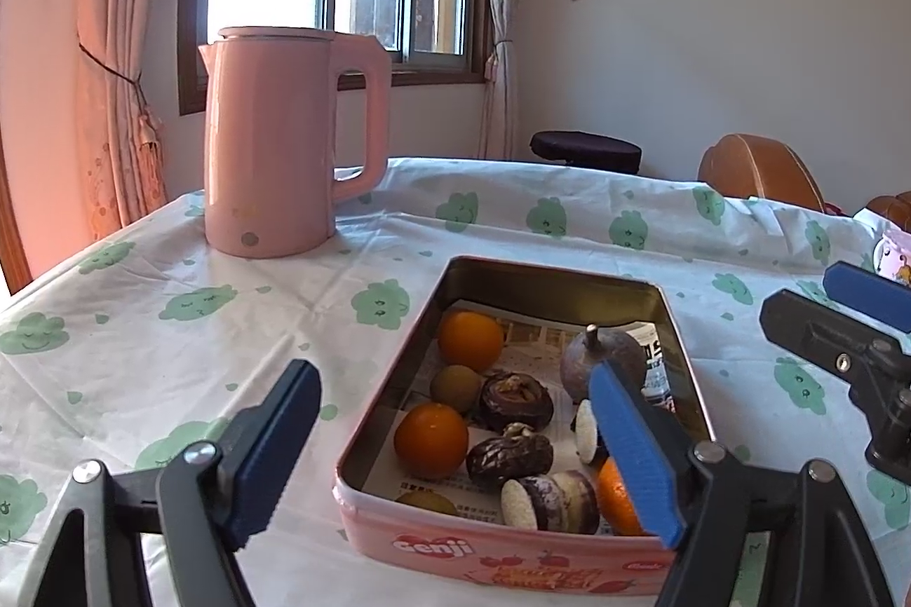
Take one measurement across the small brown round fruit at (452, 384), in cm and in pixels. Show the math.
True size: about 2.4 cm
Edges: (434, 376), (477, 396)
Size in the image = sqrt((477 - 434)^2 + (396 - 376)^2) = 47 px
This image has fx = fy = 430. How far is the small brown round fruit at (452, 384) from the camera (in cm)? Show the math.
Depth = focal length * true size / size in the image = 430 * 2.4 / 47 = 22.0 cm
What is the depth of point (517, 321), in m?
0.30
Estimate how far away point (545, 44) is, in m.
2.37
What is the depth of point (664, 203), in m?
0.45
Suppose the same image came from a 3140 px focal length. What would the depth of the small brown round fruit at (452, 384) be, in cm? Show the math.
Depth = focal length * true size / size in the image = 3140 * 2.4 / 47 = 160.3 cm
